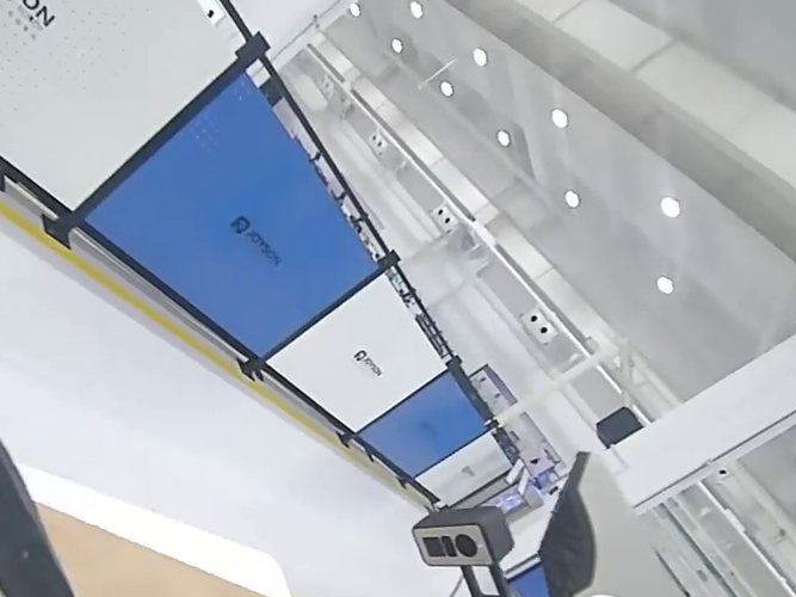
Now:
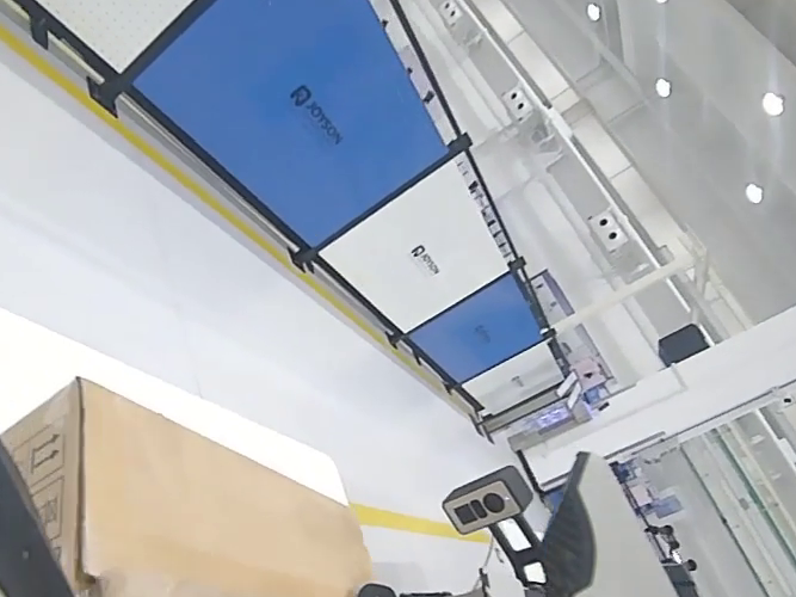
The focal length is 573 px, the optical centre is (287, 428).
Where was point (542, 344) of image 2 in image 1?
[487, 435]
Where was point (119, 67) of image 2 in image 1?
[72, 205]
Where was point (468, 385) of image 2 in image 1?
[421, 478]
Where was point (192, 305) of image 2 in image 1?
[145, 416]
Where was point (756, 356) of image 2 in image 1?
[687, 432]
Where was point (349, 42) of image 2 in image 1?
[281, 178]
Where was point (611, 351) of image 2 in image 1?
[556, 436]
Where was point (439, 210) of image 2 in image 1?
[376, 318]
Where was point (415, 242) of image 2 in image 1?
[357, 348]
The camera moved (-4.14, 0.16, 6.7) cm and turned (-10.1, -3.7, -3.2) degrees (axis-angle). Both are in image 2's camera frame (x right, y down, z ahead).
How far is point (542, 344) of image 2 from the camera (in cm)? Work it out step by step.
Match in image 1: (487, 435)
Lens distortion: small
With the camera's turn undone = (487, 435) rotated by (10.1, 3.7, 3.2) degrees = (534, 345)
Disparity in x = 534 - 542 = -8 px, too small to triangulate
Estimated depth ≈ 488.1 cm
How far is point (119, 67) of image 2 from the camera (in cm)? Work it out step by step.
Match in image 1: (72, 205)
Lens distortion: too large to triangulate
Estimated depth ≈ 217.9 cm
